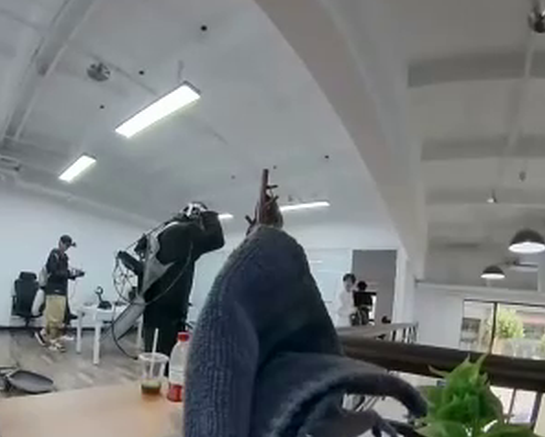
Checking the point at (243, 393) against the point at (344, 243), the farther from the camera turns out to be the point at (344, 243).
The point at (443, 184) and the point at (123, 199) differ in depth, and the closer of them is the point at (443, 184).
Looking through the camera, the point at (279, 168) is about 5.21 meters away.
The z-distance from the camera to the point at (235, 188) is 5.99 meters.
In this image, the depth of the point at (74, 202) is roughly 4.83 meters.
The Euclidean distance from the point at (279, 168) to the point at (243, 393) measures 5.23 meters.
